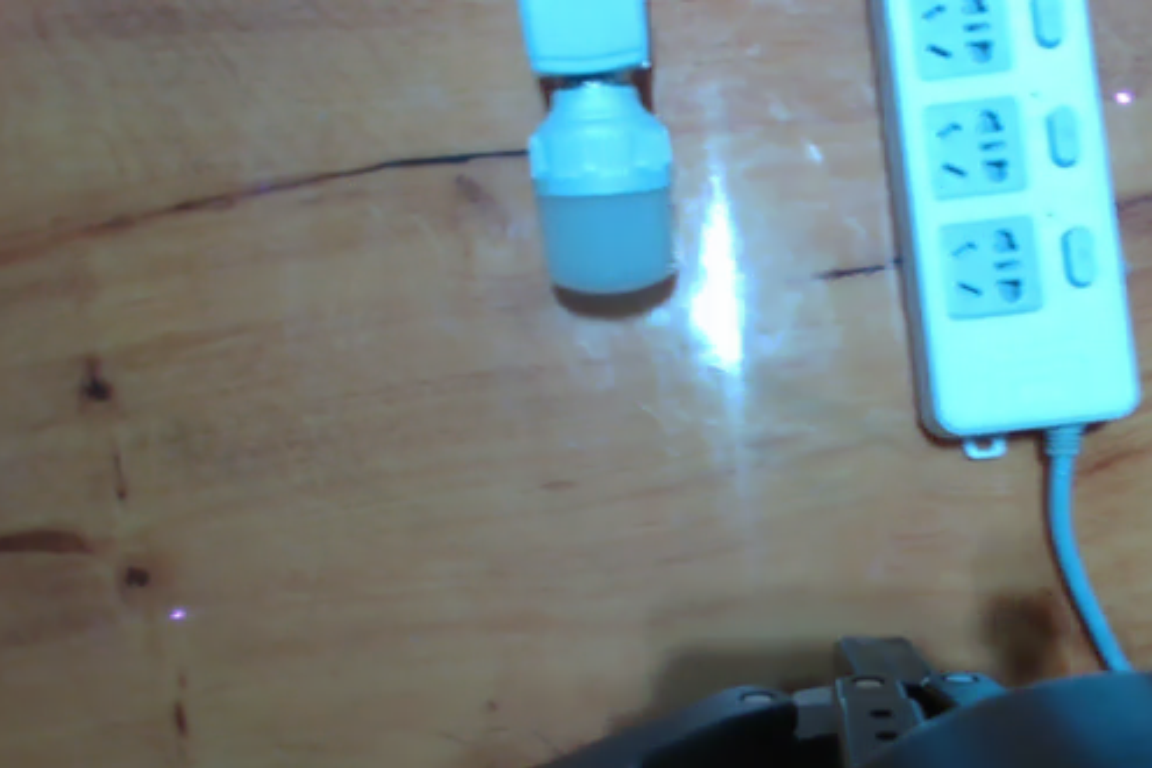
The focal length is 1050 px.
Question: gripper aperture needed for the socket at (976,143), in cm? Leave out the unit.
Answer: 3.3

